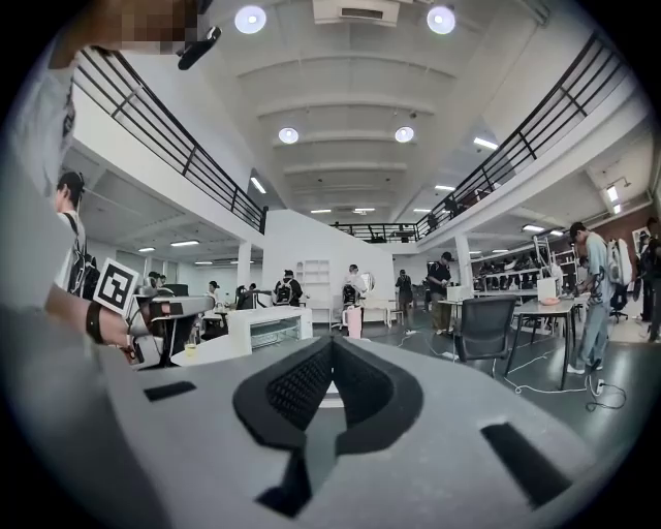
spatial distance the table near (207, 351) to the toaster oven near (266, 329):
54 centimetres
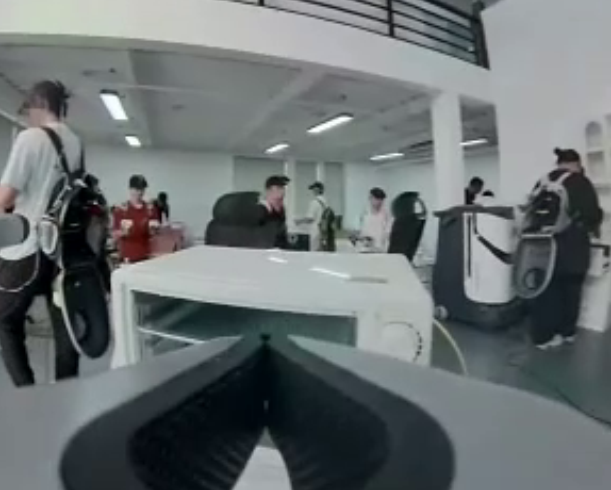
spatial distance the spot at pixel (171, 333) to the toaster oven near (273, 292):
20 centimetres
